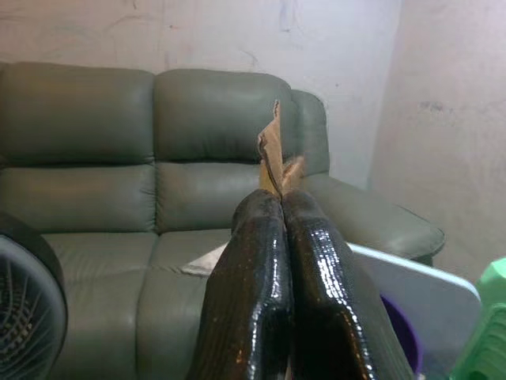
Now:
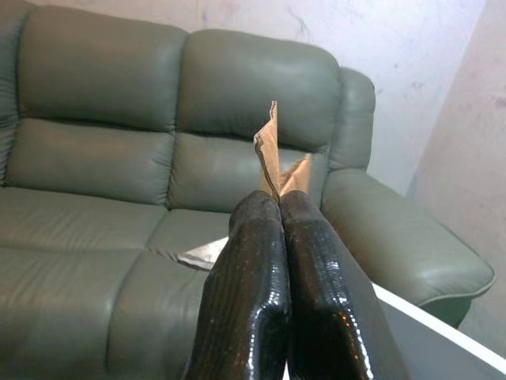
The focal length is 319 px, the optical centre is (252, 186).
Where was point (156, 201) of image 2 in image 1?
[145, 228]
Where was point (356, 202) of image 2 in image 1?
[326, 199]
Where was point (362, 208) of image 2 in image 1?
[332, 203]
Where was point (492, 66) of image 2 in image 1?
[410, 77]
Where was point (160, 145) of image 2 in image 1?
[142, 176]
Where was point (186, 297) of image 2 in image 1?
[198, 299]
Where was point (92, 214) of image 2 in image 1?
[89, 247]
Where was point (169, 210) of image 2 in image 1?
[159, 234]
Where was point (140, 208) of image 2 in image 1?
[133, 236]
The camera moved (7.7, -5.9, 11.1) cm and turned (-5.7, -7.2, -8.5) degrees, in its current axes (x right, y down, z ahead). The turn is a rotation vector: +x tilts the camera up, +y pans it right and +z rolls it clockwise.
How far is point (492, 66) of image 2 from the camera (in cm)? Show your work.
Same point in image 1: (410, 77)
Lens distortion: small
With the camera's turn undone = (410, 77) rotated by (5.7, 7.2, 8.5) degrees = (490, 61)
Shift in y = 61 − 66 = -5 px, too small to triangulate
Depth ≈ 108.5 cm
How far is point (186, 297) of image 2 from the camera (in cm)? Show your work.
Same point in image 1: (198, 299)
Lens distortion: small
With the camera's turn undone = (198, 299) rotated by (5.7, 7.2, 8.5) degrees = (226, 257)
Shift in x = 226 − 186 = 40 px
Pixels from centre = 226 − 252 = -26 px
Depth = (focal length × move right − pixels from centre × move ahead) ÷ shift = (319 × 7.7 − (-26) × 11.1) ÷ 40 = (2456.3 − (-288.6)) ÷ 40 = 2744.9 ÷ 40 = 68.6 cm
